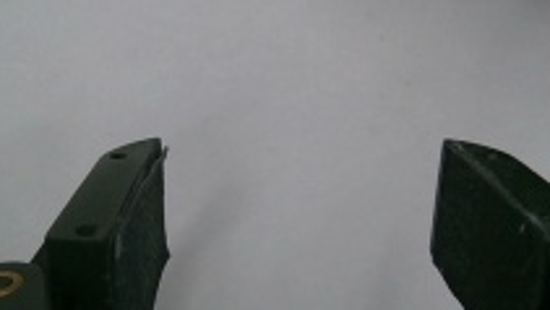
<question>farther from camera: point (522, 113) or point (63, 160)?</question>
<answer>It would be point (522, 113).</answer>
<question>Estimate the distance between the camera and point (293, 259). Give it in mm. Roughly is fine.</question>
<answer>It's about 157 mm away.</answer>
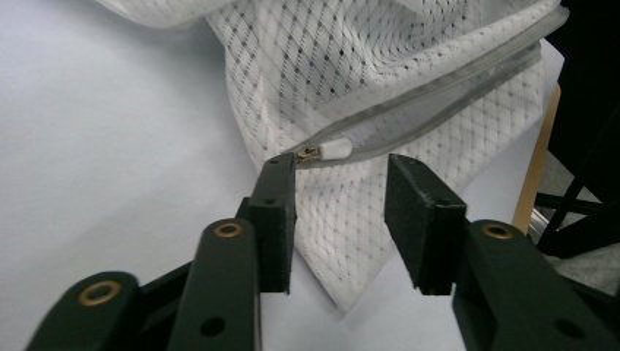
<question>Estimate the distance between the camera and point (122, 54). Give it in mm. Roughly is fine.</question>
<answer>It's about 153 mm away.</answer>
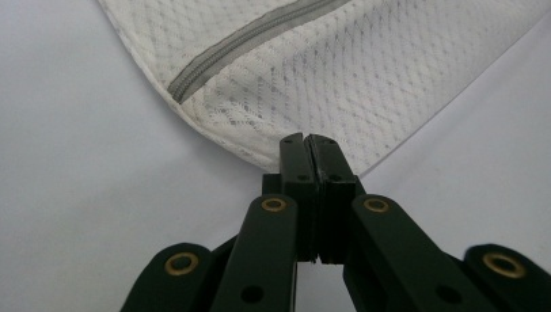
<question>Estimate the distance between the camera and point (318, 220). Give it in mm. Roughly is fine.</question>
<answer>It's about 83 mm away.</answer>
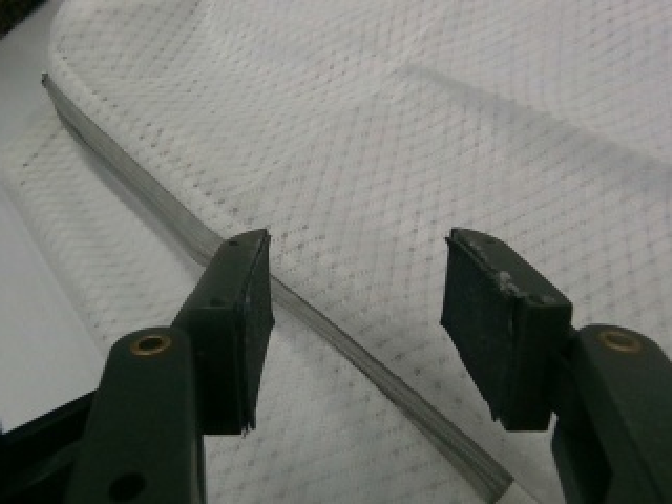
<question>Estimate the distance between the camera and point (484, 341). Give it in mm. Roughly is fine.</question>
<answer>It's about 86 mm away.</answer>
